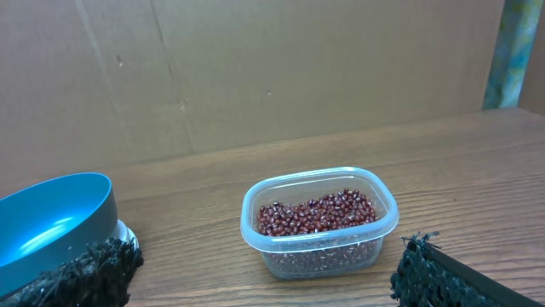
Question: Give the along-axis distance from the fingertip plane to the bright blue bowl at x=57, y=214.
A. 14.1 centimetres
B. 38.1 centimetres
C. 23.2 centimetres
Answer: C

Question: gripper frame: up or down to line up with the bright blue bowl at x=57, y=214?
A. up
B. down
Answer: B

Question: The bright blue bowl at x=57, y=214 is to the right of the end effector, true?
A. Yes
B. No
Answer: B

